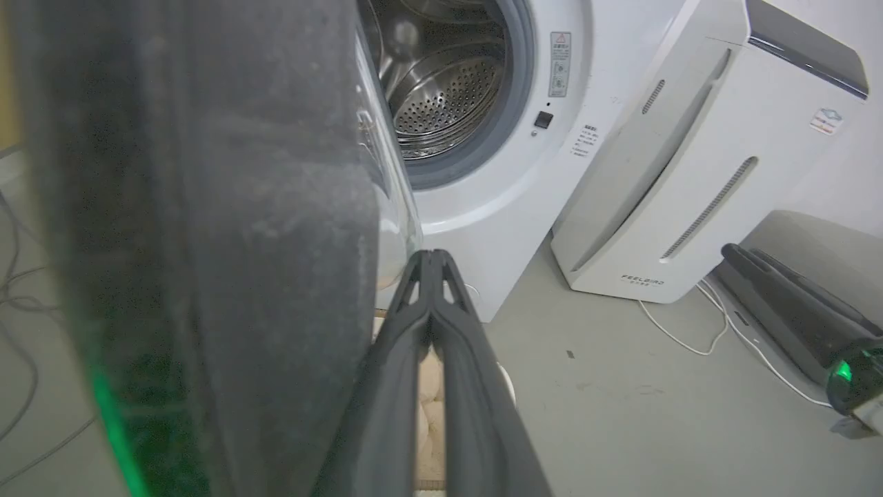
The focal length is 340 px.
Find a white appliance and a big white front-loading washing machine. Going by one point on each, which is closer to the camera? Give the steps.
White appliance: pixel (755, 94), depth ~ 59.7 cm
Big white front-loading washing machine: pixel (513, 74), depth ~ 44.0 cm
Depths: 44.0 < 59.7
Closer to the camera: big white front-loading washing machine
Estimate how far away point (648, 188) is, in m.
0.785
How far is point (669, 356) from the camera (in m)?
0.883
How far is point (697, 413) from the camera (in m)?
0.766
